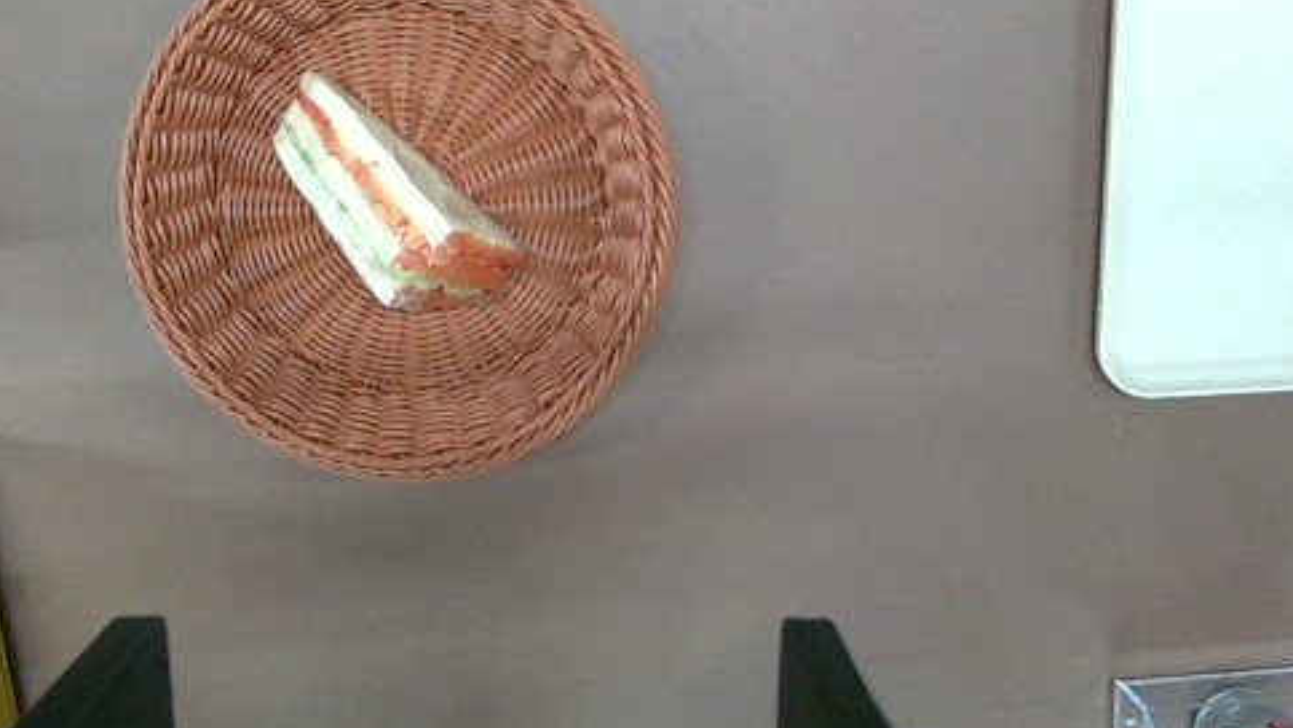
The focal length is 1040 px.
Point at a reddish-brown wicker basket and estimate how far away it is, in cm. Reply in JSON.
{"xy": [236, 373], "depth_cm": 57.8}
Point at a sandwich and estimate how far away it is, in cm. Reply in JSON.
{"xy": [389, 196], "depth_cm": 49.2}
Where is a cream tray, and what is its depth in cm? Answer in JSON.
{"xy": [1264, 159], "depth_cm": 58.5}
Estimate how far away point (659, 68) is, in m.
0.581
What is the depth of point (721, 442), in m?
0.625
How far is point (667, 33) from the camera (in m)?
0.577
